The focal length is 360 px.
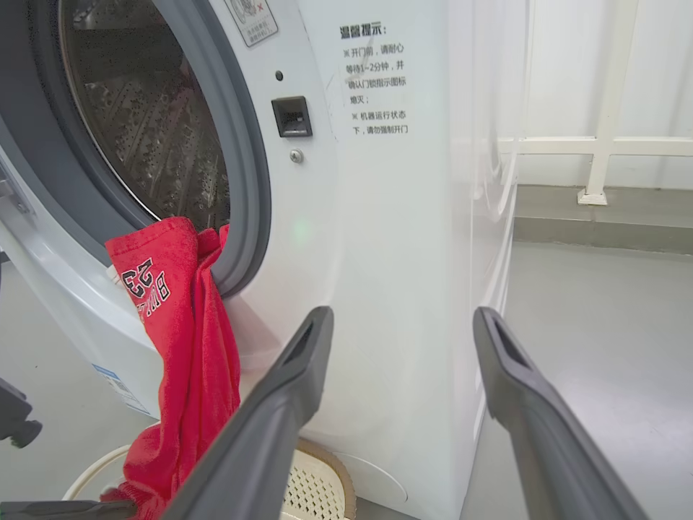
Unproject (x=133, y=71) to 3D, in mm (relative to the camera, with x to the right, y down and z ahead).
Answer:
(-291, -258, 536)

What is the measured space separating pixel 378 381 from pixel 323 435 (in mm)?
137

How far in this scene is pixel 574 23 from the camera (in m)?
0.849

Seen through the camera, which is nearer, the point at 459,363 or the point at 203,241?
the point at 459,363

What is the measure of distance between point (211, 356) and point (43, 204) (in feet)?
0.887

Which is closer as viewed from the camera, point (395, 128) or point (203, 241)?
point (395, 128)

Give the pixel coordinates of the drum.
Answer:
(146, 144)

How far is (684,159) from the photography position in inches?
34.19

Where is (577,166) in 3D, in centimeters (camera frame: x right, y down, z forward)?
(66.6, -27.5, 96.7)

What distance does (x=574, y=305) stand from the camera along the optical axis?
68.3cm

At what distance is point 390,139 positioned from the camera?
173 mm

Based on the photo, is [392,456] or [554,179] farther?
[554,179]

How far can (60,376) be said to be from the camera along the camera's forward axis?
0.815 m

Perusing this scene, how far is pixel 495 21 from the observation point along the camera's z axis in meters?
0.218

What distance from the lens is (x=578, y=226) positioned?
0.851m

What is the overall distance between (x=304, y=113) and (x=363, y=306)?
0.404 feet

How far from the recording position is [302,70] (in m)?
0.198

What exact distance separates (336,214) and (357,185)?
0.034 m
